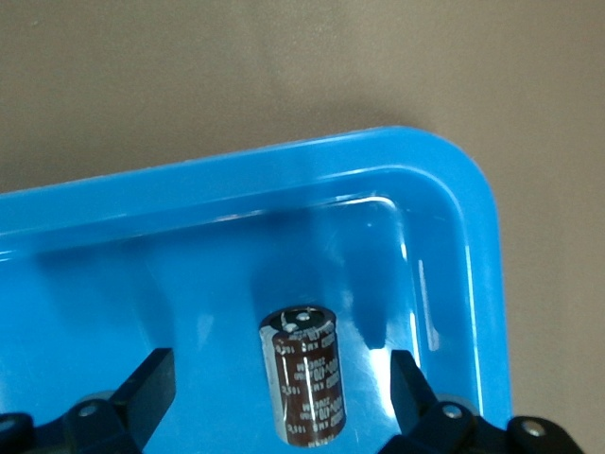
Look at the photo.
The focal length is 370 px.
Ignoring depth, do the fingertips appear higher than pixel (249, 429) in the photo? yes
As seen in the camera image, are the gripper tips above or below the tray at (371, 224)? below
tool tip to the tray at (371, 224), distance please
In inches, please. about 3.0 in
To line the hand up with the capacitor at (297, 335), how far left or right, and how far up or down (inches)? 0.3 in to the right / 1.1 in up
